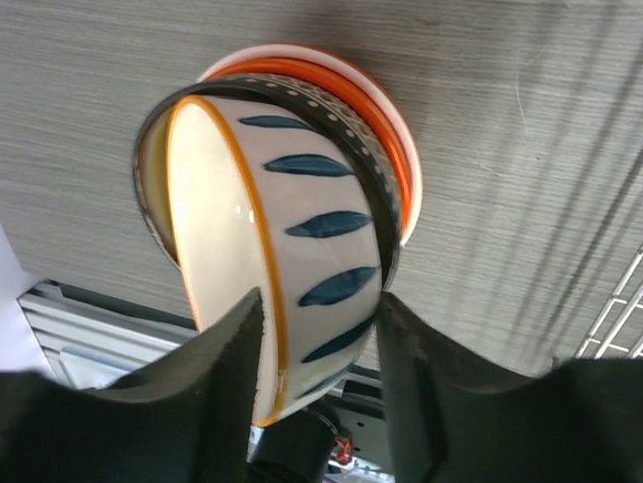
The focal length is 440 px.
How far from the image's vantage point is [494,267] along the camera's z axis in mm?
254

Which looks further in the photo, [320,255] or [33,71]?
[33,71]

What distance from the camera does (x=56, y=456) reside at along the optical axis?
0.117 ft

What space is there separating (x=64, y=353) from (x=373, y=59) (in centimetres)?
46.2

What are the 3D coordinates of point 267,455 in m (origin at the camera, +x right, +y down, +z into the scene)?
(-0.042, 0.168, 0.339)

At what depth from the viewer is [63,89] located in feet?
0.921

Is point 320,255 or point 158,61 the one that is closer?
point 320,255

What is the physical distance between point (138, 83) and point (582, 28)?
0.234m

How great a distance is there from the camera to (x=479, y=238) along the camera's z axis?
24.7 cm

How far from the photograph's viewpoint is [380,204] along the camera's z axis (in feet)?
0.459

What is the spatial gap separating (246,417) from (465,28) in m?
0.182

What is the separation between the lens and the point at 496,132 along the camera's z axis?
0.694ft

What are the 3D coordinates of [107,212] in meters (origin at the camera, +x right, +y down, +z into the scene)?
(-0.162, -0.022, 0.333)

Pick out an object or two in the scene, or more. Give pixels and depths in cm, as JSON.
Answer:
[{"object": "dark bowl", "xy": [349, 131], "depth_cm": 14.3}]

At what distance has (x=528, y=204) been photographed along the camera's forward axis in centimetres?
22.7

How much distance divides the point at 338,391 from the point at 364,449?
0.238ft

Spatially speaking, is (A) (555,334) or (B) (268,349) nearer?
(B) (268,349)

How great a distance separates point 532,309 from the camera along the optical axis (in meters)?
0.262
